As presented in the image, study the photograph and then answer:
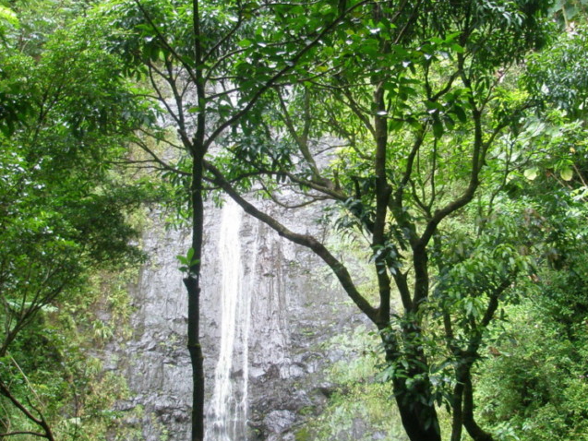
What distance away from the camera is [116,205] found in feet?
21.9

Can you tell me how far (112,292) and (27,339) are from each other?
2925mm

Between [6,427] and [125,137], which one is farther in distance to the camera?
[6,427]

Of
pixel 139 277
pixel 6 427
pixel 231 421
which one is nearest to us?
pixel 6 427

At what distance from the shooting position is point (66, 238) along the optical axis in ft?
19.4

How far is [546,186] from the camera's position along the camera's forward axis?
6.67 meters

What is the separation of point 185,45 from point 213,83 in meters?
1.23

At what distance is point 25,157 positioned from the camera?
564cm

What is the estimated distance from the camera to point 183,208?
715 centimetres

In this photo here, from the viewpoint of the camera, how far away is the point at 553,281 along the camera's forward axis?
29.4 ft

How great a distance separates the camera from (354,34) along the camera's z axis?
3.82m

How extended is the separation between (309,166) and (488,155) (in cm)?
231

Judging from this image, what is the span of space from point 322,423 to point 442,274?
5.95 m

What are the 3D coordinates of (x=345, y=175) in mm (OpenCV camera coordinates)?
(483, -416, 6116)

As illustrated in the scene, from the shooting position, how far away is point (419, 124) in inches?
164

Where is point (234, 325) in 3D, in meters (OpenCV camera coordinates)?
(-1.12, 1.95, 11.92)

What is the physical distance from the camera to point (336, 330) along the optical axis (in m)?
11.4

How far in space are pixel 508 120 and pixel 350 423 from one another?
616 centimetres

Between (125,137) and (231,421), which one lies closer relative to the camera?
(125,137)

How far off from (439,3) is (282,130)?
8.17 feet

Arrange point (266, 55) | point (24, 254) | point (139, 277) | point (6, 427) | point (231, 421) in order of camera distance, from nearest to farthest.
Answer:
point (266, 55) → point (24, 254) → point (6, 427) → point (231, 421) → point (139, 277)

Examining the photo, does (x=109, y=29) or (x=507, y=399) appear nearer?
(x=109, y=29)

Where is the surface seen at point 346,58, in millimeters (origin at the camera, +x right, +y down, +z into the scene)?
(301, -930, 3789)
